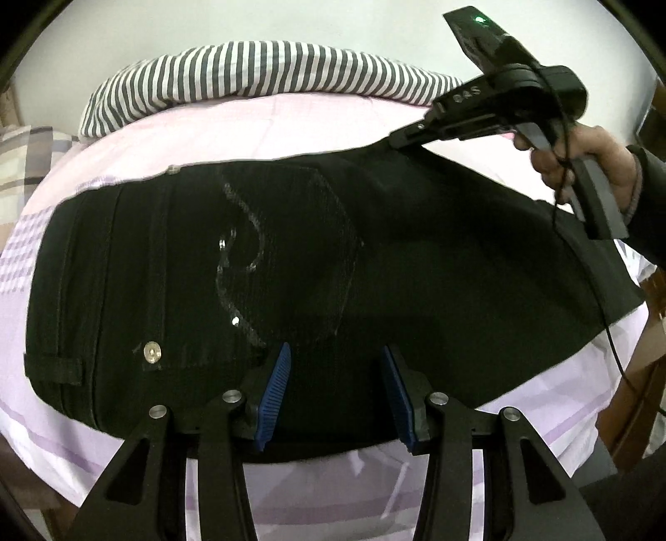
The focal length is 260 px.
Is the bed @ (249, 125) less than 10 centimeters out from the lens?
no
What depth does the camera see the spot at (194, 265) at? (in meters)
Looks like 0.128 meters.
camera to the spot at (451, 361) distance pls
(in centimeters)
Somewhere near 12.8 centimeters.
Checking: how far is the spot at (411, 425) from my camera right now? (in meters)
Roughly 0.067 meters.
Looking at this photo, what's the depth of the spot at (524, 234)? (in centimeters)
It's about 18.7 centimeters away.
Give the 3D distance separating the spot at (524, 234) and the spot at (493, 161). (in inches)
That's roughly 7.6 inches.
